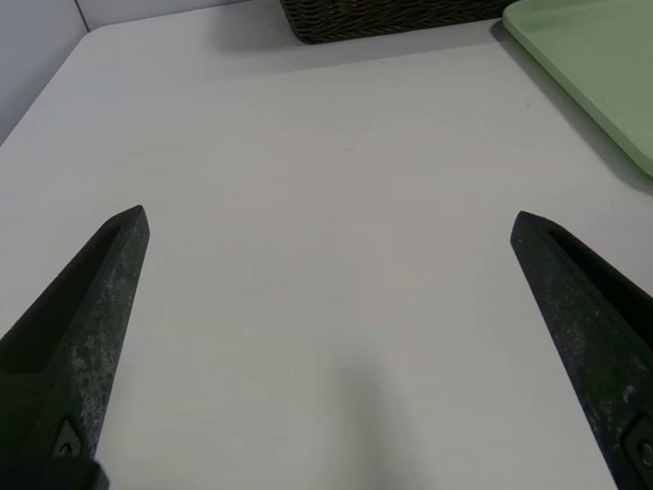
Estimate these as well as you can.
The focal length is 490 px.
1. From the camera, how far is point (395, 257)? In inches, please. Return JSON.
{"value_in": 9.8}
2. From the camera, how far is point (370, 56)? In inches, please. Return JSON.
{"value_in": 16.6}
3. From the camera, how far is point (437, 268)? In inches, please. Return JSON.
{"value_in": 9.5}
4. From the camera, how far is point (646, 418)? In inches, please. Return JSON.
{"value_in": 3.2}
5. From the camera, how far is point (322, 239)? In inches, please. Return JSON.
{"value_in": 10.4}
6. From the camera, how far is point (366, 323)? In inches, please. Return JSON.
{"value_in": 8.8}
